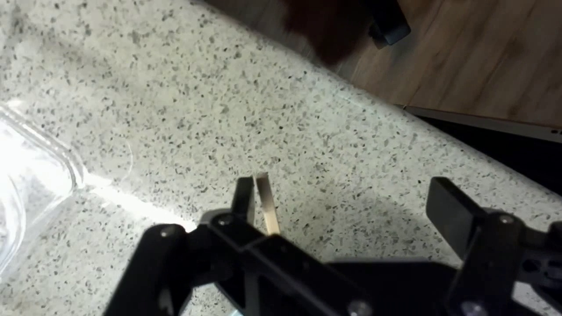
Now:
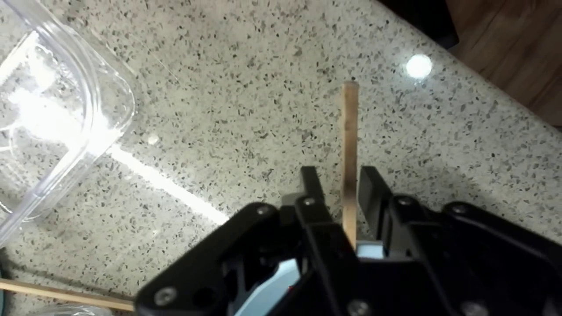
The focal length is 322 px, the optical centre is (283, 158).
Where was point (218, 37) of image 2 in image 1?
[144, 104]
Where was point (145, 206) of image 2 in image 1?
[99, 269]
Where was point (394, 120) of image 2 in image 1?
[325, 161]
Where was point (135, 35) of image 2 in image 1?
[61, 110]
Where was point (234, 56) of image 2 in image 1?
[163, 120]
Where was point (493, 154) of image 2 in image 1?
[419, 181]
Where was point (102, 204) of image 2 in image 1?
[55, 273]
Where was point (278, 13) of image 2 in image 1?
[199, 75]
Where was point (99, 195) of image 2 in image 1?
[50, 264]
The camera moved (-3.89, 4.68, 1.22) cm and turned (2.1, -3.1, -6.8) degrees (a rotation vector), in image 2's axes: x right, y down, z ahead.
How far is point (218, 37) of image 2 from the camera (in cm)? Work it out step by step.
Match in image 1: (144, 104)
Lens distortion: small
Corrected for the turn = (144, 104) rotated by (-2.1, 3.1, 6.8) degrees = (171, 102)
Shift in y = 102 − 37 = 65 px
Pixels from centre = 102 − 158 = -56 px
Depth = (focal length × move down − pixels from centre × move ahead) / shift = (322 × 4.68 − (-56) × 1.22) / 65 = (1506.96 − (-68.32)) / 65 = 1575.28 / 65 = 24.2 cm
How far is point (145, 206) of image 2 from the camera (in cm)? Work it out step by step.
Match in image 1: (99, 269)
Lens distortion: small
Corrected for the turn = (99, 269) rotated by (-2.1, 3.1, 6.8) degrees = (107, 258)
Shift in y = 258 − 206 = 52 px
Pixels from centre = 258 − 158 = 100 px
Depth = (focal length × move down − pixels from centre × move ahead) / shift = (322 × 4.68 − 100 × 1.22) / 52 = (1506.96 − 122) / 52 = 1384.96 / 52 = 26.6 cm
